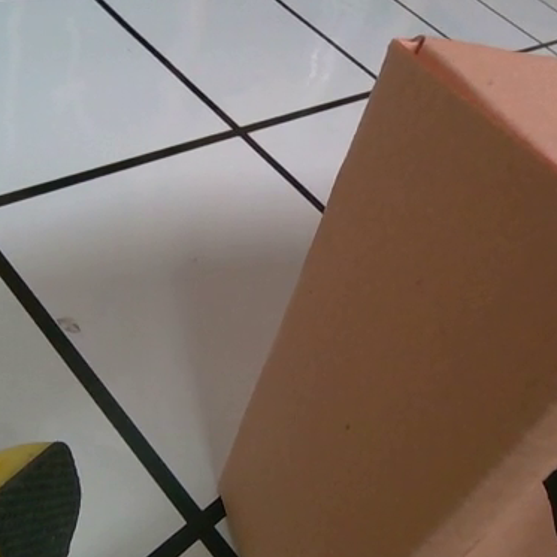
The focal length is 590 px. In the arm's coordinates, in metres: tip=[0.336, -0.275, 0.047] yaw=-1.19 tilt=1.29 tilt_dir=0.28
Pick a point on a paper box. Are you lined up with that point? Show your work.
Paper box: at (503, 269)
Going straight down, the gripper lands at: (315, 472)
Error right in the picture: about -0.001 m
Error up in the picture: about -0.004 m
Picture right, in the arm's axes = (cos(yaw), sin(yaw)) = (cos(-1.19), sin(-1.19)) = (0.372, -0.928)
Picture up, in the arm's axes = (-sin(yaw), cos(yaw)) = (0.928, 0.372)
Move = error right * picture right + error up * picture up = -0.001 * (0.372, -0.928) + (-0.004) * (0.928, 0.372) = (-0.004, -0.001) m
Target = tip + move = (0.336, -0.275) + (-0.004, -0.001) = (0.332, -0.276) m
Length of the move = sqrt((-0.004)^2 + (-0.001)^2) = 0.004 m
Lined up (within 0.02 m)? 0.004 < 0.02, so yes
